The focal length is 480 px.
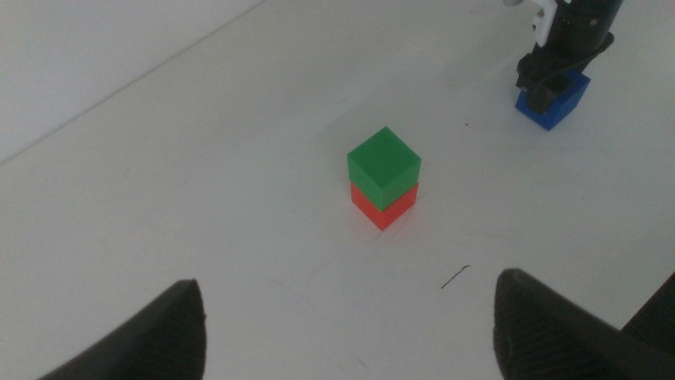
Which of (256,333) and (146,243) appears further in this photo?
(146,243)

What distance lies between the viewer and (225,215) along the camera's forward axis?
542 millimetres

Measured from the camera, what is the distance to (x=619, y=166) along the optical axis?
0.523 metres

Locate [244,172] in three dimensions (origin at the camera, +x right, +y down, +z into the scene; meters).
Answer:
(-0.117, -0.024, 0.569)

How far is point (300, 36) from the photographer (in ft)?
2.199

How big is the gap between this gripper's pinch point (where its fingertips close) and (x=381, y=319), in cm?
36.7

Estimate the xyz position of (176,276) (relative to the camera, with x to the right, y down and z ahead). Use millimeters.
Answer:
(-178, 90, 513)

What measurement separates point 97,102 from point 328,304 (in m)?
0.411

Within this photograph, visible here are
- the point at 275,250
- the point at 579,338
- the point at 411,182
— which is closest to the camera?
the point at 579,338

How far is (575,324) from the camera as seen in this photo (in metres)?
0.087

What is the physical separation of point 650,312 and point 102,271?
55.5 centimetres

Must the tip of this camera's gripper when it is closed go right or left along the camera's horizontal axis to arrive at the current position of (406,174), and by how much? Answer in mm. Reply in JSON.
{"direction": "right", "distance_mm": 54}

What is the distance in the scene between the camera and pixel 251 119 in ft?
1.992

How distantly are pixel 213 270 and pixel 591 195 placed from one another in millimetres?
410

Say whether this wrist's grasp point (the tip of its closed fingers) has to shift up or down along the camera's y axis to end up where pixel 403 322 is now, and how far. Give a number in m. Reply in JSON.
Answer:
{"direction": "down", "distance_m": 0.099}

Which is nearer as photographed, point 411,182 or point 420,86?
point 411,182

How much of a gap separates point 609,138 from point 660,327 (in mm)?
210

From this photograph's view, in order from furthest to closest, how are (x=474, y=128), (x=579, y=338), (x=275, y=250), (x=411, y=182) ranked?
(x=474, y=128) → (x=275, y=250) → (x=411, y=182) → (x=579, y=338)

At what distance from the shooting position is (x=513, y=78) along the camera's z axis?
23.40 inches

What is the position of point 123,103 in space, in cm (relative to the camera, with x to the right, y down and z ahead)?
(-29.3, -11.8, 64.2)

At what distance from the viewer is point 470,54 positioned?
24.44 inches

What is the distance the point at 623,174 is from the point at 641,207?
1.60 inches

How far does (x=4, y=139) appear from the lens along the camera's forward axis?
0.575 m

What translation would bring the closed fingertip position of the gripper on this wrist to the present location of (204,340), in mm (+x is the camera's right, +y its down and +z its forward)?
(-38, 8, -1)

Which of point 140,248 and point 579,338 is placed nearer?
point 579,338

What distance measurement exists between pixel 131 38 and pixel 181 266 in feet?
0.962

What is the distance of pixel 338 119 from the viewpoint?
594 mm
